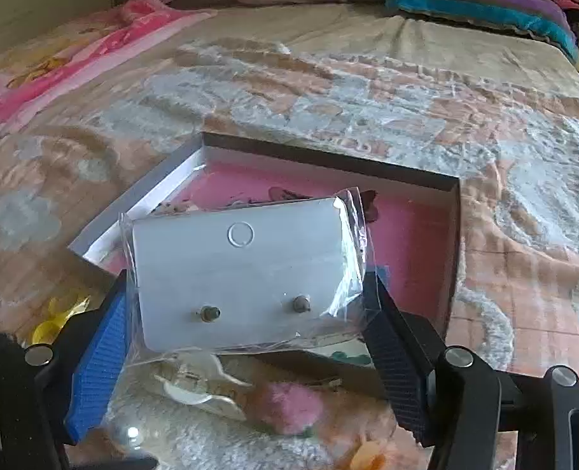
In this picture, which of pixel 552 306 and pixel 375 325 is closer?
pixel 375 325

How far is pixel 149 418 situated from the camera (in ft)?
0.79

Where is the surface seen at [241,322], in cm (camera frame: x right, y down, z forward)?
(-1.3, 2.4, 10.7)

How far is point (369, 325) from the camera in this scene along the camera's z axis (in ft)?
0.36

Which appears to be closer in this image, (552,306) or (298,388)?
(298,388)

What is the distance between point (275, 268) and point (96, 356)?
5.3cm

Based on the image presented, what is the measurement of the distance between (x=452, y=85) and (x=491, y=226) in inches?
15.08

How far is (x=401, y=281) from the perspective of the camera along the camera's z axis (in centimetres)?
31.9

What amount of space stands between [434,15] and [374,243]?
977mm

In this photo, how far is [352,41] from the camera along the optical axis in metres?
0.83

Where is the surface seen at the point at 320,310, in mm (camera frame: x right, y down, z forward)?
(9, 21, 109)

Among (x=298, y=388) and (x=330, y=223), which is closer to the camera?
(x=330, y=223)

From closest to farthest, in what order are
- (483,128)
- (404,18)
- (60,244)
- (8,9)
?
(60,244) → (483,128) → (404,18) → (8,9)

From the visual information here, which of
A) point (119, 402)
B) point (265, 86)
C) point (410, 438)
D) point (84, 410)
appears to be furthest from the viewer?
point (265, 86)

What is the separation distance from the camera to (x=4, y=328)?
27.8 cm

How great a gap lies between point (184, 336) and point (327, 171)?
332mm

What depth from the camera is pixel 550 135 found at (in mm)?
497

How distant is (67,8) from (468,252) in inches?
114.94

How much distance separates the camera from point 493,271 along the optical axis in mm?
315

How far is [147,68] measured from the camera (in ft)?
2.42

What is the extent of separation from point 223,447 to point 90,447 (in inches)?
3.68

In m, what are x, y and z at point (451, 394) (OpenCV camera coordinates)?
(0.035, 0.035, 0.074)

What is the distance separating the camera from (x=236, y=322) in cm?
10.7
